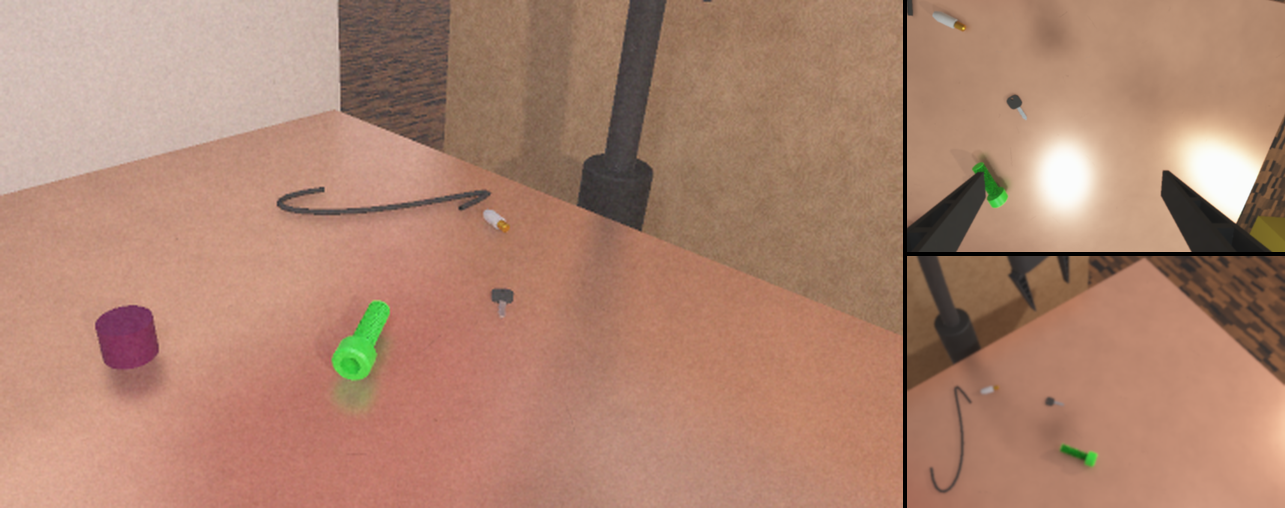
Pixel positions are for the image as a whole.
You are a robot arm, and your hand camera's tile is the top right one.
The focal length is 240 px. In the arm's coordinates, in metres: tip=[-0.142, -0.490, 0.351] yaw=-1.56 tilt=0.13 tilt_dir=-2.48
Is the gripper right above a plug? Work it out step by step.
Plug: at (949, 21)
Going straight down, the gripper lands at: (1059, 70)
Gap right in the image ~ -0.148 m
Gap up in the image ~ 0.072 m
Image right, in the arm's axes = (cos(yaw), sin(yaw)) = (cos(-1.56), sin(-1.56)) = (0.011, -1.000)
Image up, in the arm's axes = (-sin(yaw), cos(yaw)) = (1.000, 0.011)
Move = gap right * image right + gap up * image up = -0.148 * (0.011, -1.000) + 0.072 * (1.000, 0.011) = (0.070, 0.149) m
Goal = tip + move = (-0.142, -0.490) + (0.070, 0.149) = (-0.072, -0.341) m
Distance to move = sqrt(0.070**2 + 0.149**2) = 0.165 m
Lined up (within 0.02 m)? 0.165 >= 0.02, so no
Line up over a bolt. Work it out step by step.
Bolt: at (992, 187)
Going straight down, the gripper lands at: (1059, 70)
Gap right in the image ~ -0.116 m
Gap up in the image ~ -0.191 m
Image right, in the arm's axes = (cos(yaw), sin(yaw)) = (cos(-1.56), sin(-1.56)) = (0.011, -1.000)
Image up, in the arm's axes = (-sin(yaw), cos(yaw)) = (1.000, 0.011)
Move = gap right * image right + gap up * image up = -0.116 * (0.011, -1.000) + (-0.191) * (1.000, 0.011) = (-0.192, 0.114) m
Goal = tip + move = (-0.142, -0.490) + (-0.192, 0.114) = (-0.334, -0.376) m
Distance to move = sqrt((-0.192)**2 + 0.114**2) = 0.223 m
Lined up already (within 0.02 m)? 0.223 >= 0.02, so no
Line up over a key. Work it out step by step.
Key: at (1016, 105)
Going straight down, the gripper lands at: (1059, 70)
Gap right in the image ~ -0.070 m
Gap up in the image ~ -0.054 m
Image right, in the arm's axes = (cos(yaw), sin(yaw)) = (cos(-1.56), sin(-1.56)) = (0.011, -1.000)
Image up, in the arm's axes = (-sin(yaw), cos(yaw)) = (1.000, 0.011)
Move = gap right * image right + gap up * image up = -0.070 * (0.011, -1.000) + (-0.054) * (1.000, 0.011) = (-0.055, 0.069) m
Goal = tip + move = (-0.142, -0.490) + (-0.055, 0.069) = (-0.197, -0.421) m
Distance to move = sqrt((-0.055)**2 + 0.069**2) = 0.088 m
Lined up already (within 0.02 m)? 0.088 >= 0.02, so no
